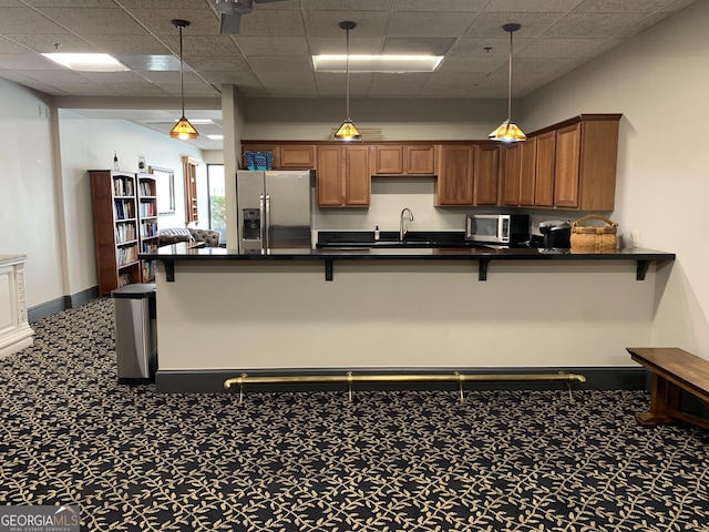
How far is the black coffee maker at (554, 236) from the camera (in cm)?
461.3
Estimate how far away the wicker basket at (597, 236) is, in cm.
386.9
